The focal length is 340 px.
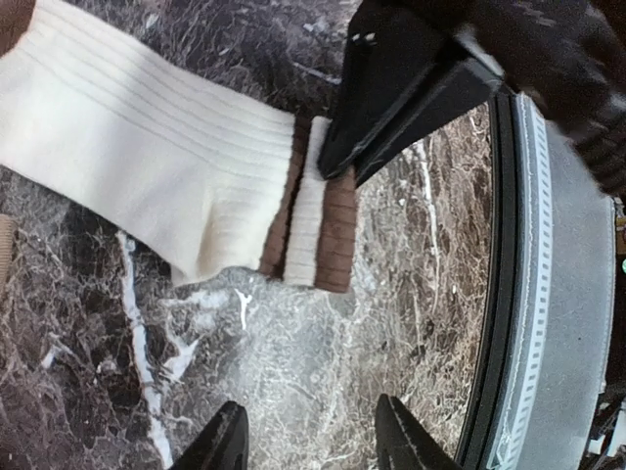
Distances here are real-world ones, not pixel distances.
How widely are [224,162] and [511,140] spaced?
265mm

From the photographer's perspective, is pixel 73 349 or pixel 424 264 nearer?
pixel 73 349

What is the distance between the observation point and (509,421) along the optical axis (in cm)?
23.2

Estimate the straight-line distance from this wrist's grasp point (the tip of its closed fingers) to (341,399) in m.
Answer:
0.074

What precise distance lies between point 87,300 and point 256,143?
0.096 metres

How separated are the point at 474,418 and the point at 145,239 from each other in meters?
0.257

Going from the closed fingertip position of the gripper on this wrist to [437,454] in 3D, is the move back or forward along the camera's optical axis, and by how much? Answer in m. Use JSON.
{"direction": "back", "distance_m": 0.033}

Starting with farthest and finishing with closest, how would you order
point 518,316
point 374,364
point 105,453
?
point 518,316 > point 374,364 > point 105,453

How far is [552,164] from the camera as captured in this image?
0.303 m

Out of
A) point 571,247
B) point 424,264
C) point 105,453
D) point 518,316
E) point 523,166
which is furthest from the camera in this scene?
point 571,247

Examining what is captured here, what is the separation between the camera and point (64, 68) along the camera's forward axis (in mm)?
105

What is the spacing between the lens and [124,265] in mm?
118

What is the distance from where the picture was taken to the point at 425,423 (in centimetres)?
18.6

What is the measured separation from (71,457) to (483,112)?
351 mm

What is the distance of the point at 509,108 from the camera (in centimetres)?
27.0

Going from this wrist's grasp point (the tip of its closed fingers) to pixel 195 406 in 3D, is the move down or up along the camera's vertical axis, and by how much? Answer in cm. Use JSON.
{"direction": "down", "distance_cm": 1.8}

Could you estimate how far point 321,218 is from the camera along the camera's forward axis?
0.139 m

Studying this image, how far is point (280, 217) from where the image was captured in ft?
0.462

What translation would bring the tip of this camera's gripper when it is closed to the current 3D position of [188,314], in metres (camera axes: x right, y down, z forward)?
(-0.050, -0.022, 0.036)

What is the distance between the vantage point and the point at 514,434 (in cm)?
23.8

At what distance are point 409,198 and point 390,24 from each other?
11.2 cm

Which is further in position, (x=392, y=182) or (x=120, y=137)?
(x=392, y=182)

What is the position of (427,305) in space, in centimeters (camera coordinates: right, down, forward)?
(7.4, 4.1, 19.1)

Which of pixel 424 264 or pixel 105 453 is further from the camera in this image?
pixel 424 264

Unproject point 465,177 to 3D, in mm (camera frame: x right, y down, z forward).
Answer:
(114, -42, 219)

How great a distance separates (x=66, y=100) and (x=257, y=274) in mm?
113

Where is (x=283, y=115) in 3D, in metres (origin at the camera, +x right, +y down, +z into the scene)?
(-0.010, -0.056, 0.150)
